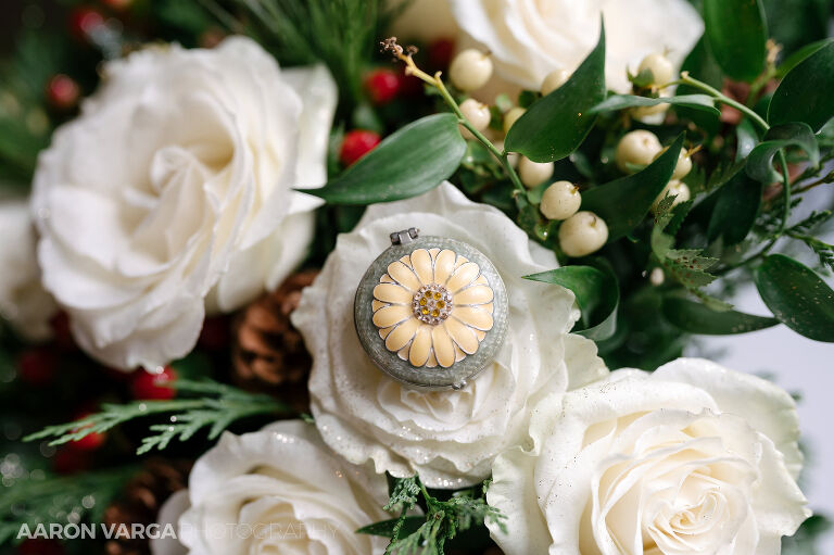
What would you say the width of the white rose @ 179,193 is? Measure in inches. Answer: I'd say 2.9 inches.
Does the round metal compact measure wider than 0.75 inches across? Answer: Yes.
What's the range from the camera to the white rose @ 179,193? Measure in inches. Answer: That's 10.4 inches.
